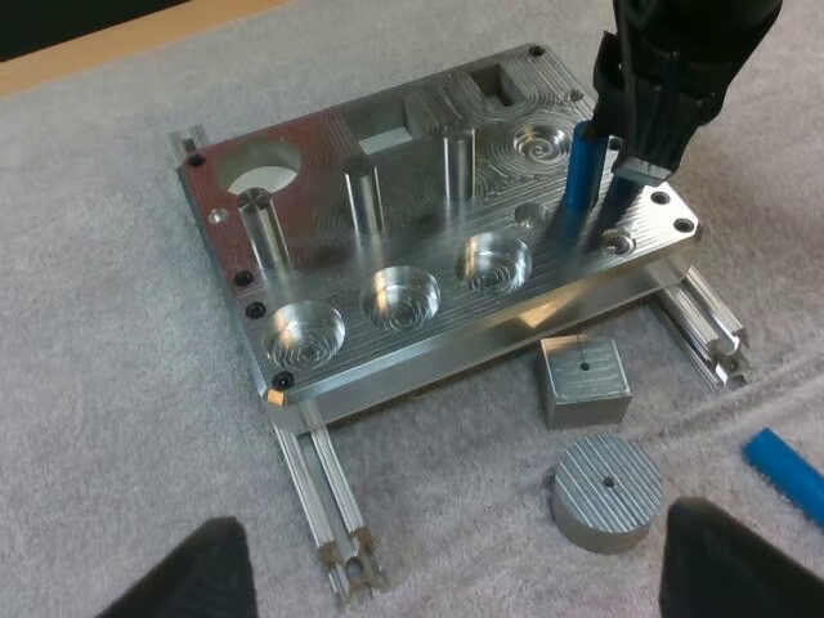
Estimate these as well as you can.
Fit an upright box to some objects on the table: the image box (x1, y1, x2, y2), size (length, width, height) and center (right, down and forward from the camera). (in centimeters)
- aluminum rail: [273, 425, 388, 606]; [8.5, 2.5, 2.3]; [-3.9, 9.7, 38.1] cm
- metal cube block: [537, 336, 632, 429]; [4.2, 4.1, 2.9]; [8.7, 4.0, 40.9] cm
- aluminum rail: [653, 268, 752, 389]; [6.0, 2.7, 2.4]; [15.9, 1.3, 42.7] cm

